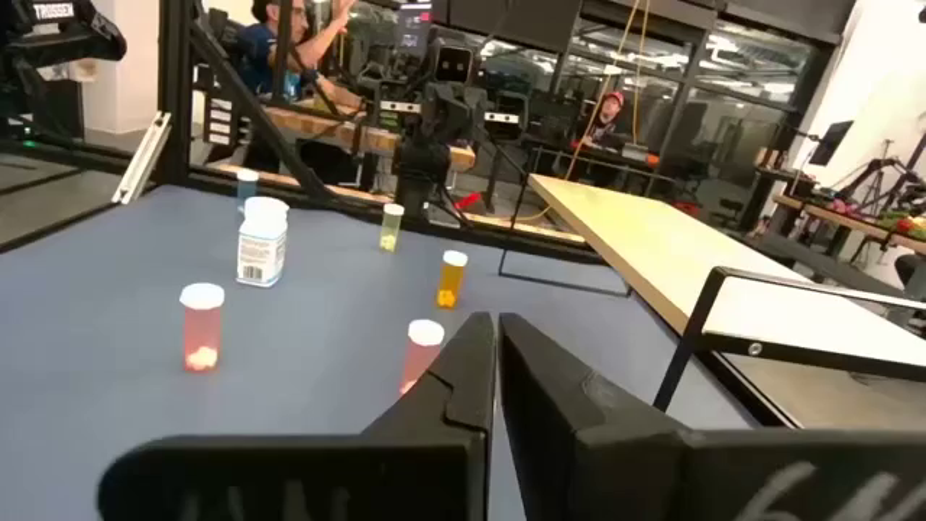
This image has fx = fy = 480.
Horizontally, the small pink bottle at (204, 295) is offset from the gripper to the left.
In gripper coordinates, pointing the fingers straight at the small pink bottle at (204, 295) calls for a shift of 190 mm to the left and 86 mm down.
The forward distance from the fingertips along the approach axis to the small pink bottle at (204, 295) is 204 mm.
